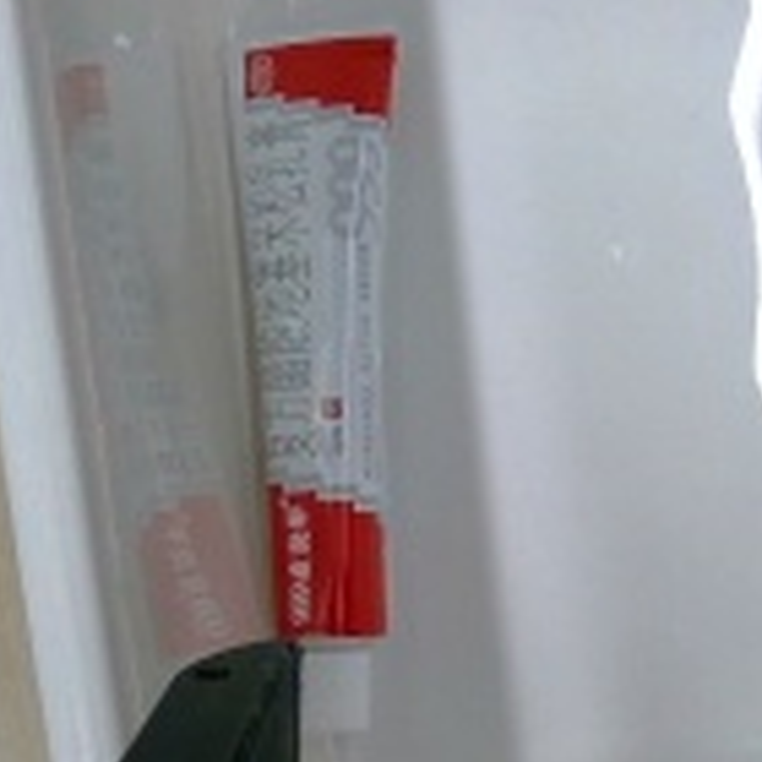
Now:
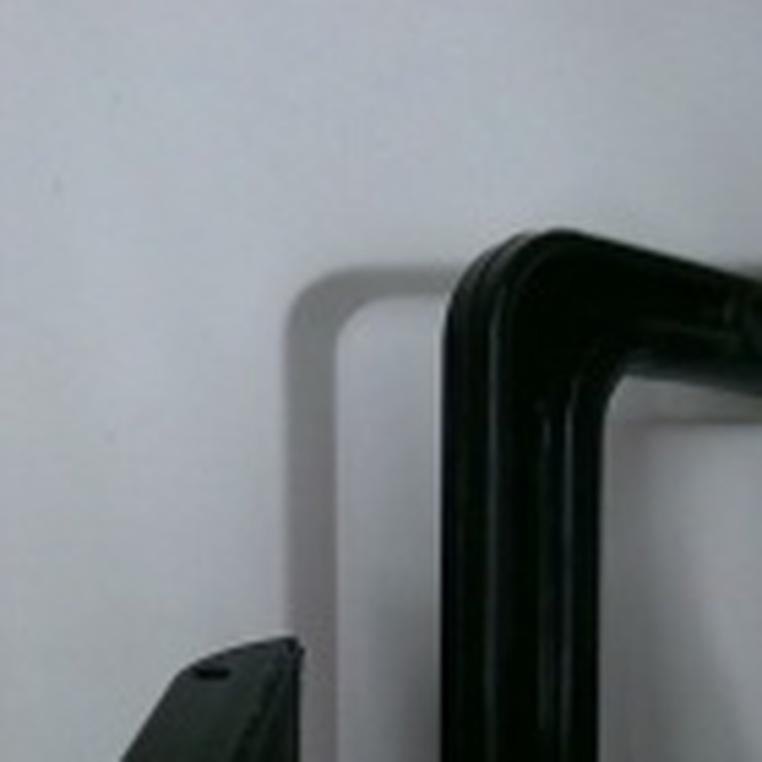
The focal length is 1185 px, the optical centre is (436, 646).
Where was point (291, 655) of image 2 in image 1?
on the gripper
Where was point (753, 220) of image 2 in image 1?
out of view
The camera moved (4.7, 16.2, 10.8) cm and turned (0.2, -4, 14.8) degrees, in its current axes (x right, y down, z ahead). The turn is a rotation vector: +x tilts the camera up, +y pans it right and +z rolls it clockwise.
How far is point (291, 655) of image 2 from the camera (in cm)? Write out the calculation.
In image 1: it moves with the camera, so can't triangulate
Depth by eye ~ 11.4 cm
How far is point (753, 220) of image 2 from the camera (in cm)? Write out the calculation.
In image 1: out of view, so can't triangulate
Depth by eye ~ 11.6 cm
